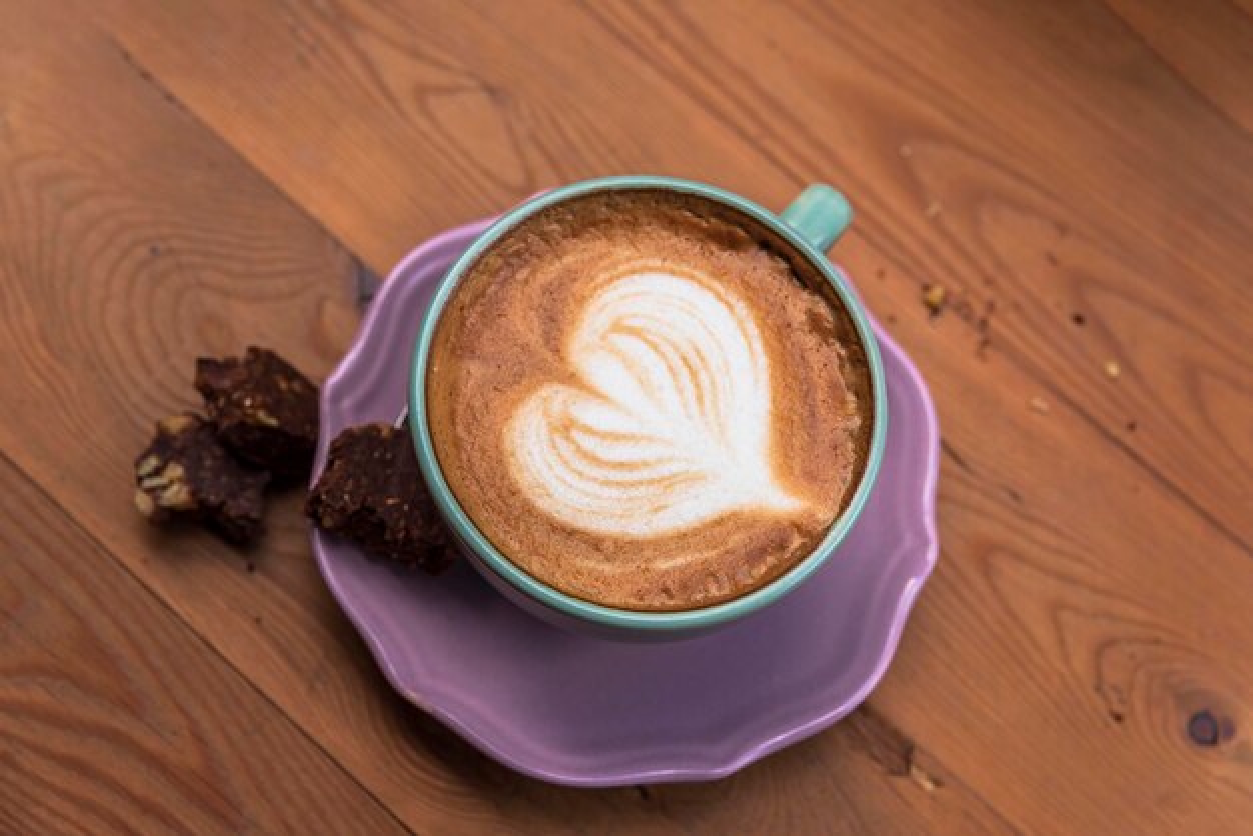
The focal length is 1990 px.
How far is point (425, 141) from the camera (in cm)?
54.6
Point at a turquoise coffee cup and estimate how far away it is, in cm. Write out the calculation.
Pixel: (609, 621)
Edge pixels: (509, 597), (829, 189)
Size in pixels = √((829 - 509)² + (597 - 189)²) = 519 px
Actual size ≈ 11.7 cm
Depth = focal length × actual size / size in pixels = 1990 × 11.7 / 519 = 44.9 cm
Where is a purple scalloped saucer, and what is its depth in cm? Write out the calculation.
Pixel: (631, 683)
Edge pixels: (313, 545), (889, 659)
Size in pixels = √((889 - 313)² + (659 - 545)²) = 587 px
Actual size ≈ 14.6 cm
Depth = focal length × actual size / size in pixels = 1990 × 14.6 / 587 = 49.5 cm
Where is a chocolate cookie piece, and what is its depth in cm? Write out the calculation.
Pixel: (381, 499)
Edge pixels: (335, 439), (441, 571)
Size in pixels = √((441 - 335)² + (571 - 439)²) = 169 px
Actual size ≈ 4.1 cm
Depth = focal length × actual size / size in pixels = 1990 × 4.1 / 169 = 48.3 cm
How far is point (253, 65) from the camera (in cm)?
54.4
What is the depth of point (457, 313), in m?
0.47
